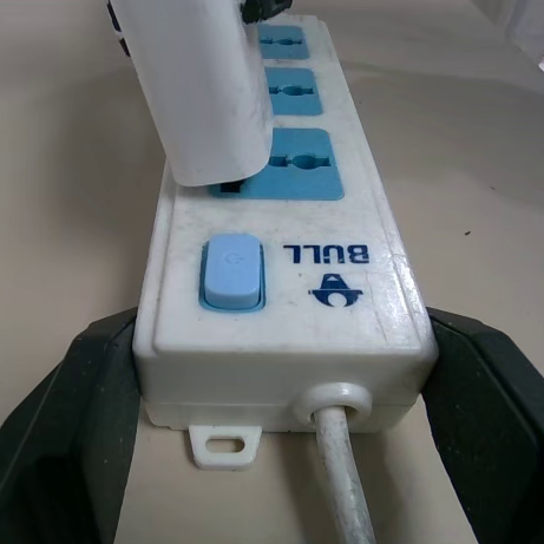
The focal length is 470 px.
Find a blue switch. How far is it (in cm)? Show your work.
Position in the image: (231, 270)
Edges: (201, 273), (264, 273)
Size in the image = 264 - 201 = 63 px
Real size ~ 1.2 cm
Depth = focal length * real size / size in the image = 470 * 1.2 / 63 = 9.0 cm
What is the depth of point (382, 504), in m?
0.096
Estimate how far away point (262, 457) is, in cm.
10.2
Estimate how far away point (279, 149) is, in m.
0.126
